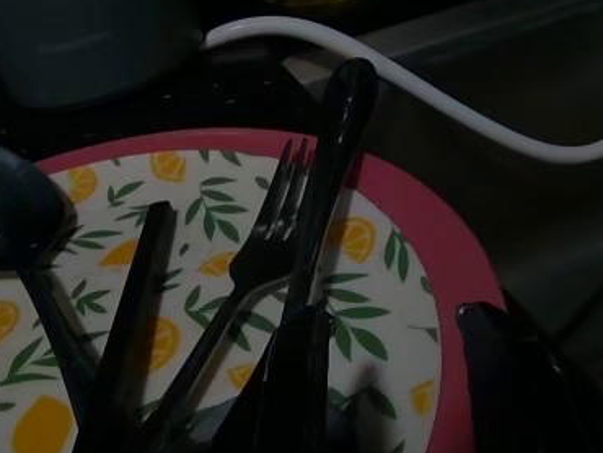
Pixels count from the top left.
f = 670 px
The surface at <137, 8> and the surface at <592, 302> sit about thirty-five centimetres from each other.
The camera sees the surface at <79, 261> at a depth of twenty-one centimetres.
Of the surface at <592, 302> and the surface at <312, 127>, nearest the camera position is the surface at <312, 127>.
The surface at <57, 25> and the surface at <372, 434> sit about twenty-five centimetres from each other.
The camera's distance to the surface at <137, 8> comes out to thirty-one centimetres.
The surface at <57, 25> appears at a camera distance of thirty centimetres.
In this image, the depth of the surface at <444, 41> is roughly thirty-eight centimetres.
